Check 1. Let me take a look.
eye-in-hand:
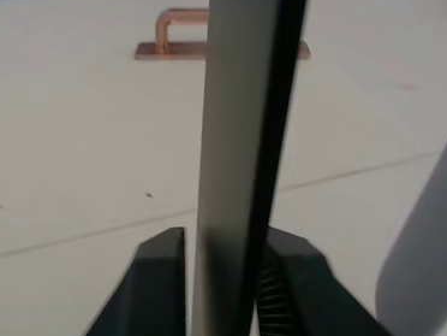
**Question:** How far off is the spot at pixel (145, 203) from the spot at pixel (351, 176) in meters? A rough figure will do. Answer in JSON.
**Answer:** {"result_m": 0.11}

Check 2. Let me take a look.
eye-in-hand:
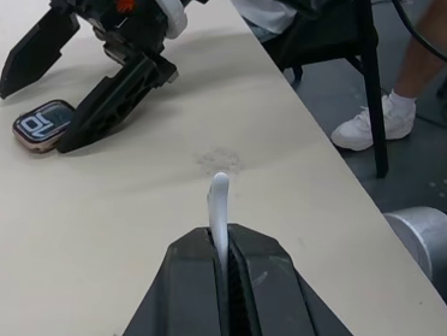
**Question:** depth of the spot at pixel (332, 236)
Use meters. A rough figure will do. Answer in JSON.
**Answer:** {"result_m": 0.25}

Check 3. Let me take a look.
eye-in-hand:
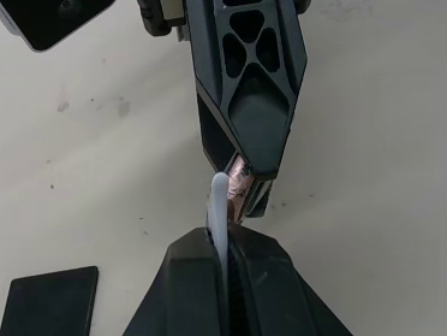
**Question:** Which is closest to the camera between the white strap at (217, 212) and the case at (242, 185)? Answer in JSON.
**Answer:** {"result": "white strap"}

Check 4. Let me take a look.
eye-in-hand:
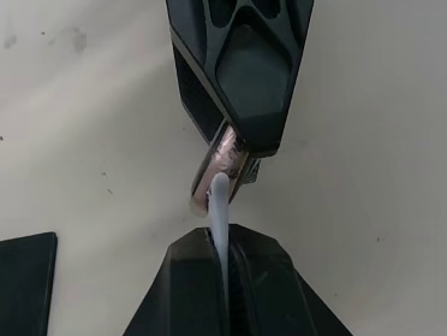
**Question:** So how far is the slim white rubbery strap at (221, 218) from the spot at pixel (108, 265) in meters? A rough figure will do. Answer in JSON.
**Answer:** {"result_m": 0.12}

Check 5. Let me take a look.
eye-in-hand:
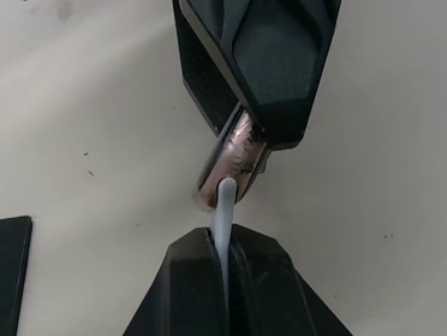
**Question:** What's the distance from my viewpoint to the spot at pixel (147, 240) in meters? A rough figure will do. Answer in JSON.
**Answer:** {"result_m": 0.17}

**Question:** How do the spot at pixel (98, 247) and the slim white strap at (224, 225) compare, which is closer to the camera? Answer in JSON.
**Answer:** {"result": "slim white strap at (224, 225)"}

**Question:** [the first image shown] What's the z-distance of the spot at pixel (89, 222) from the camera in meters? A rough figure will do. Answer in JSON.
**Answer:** {"result_m": 0.22}

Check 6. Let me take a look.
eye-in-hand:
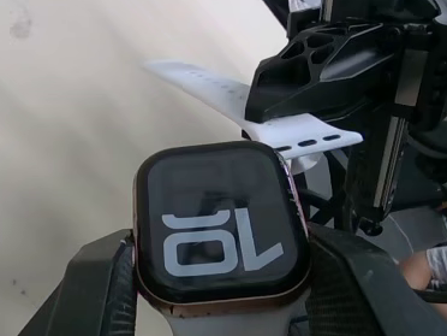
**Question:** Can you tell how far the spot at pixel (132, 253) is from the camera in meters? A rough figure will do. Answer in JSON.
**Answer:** {"result_m": 0.09}

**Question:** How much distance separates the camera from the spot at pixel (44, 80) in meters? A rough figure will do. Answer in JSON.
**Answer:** {"result_m": 0.21}

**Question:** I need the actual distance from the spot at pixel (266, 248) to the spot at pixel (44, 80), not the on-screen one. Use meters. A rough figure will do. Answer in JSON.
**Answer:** {"result_m": 0.16}

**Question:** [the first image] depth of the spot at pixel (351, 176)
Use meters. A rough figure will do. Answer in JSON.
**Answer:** {"result_m": 0.25}

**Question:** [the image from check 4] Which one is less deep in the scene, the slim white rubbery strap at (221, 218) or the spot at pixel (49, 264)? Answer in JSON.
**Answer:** {"result": "slim white rubbery strap at (221, 218)"}

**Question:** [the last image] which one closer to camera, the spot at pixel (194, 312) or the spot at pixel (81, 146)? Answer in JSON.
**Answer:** {"result": "spot at pixel (194, 312)"}

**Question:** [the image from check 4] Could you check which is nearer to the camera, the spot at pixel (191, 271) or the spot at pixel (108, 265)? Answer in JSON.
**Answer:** {"result": "spot at pixel (191, 271)"}

